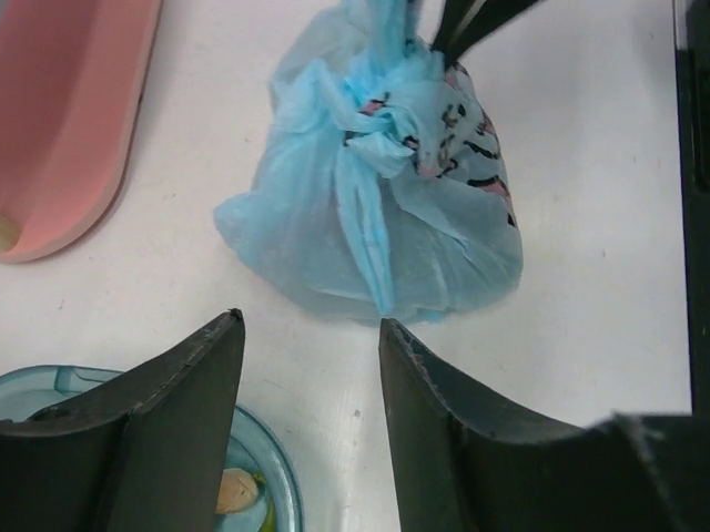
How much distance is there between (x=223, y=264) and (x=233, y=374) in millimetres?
284

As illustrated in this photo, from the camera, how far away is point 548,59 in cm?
45.3

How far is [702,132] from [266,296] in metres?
0.380

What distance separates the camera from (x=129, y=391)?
3.26 inches

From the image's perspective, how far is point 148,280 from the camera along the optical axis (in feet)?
1.328

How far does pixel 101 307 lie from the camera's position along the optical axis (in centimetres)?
39.9

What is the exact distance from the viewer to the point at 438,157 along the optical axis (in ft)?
0.856

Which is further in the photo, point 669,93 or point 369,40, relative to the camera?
point 669,93

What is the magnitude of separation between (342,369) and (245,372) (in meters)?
0.076

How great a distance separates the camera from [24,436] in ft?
0.138

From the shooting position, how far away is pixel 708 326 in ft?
1.160

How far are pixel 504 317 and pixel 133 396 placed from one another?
0.325 m

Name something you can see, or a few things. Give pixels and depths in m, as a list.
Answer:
- teal tub (286, 487): 0.258 m

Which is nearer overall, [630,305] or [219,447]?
[219,447]

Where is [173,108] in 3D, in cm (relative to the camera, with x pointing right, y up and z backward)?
(-18.3, 15.9, -47.3)

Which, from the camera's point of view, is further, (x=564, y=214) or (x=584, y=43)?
(x=584, y=43)

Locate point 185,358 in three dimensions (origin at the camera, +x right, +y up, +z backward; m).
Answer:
(-0.037, -0.020, -0.102)

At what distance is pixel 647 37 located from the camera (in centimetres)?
45.3
